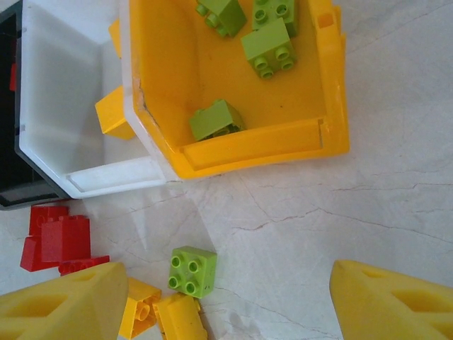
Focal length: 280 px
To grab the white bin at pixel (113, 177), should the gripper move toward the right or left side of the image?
Left.
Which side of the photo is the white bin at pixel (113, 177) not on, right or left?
Right.
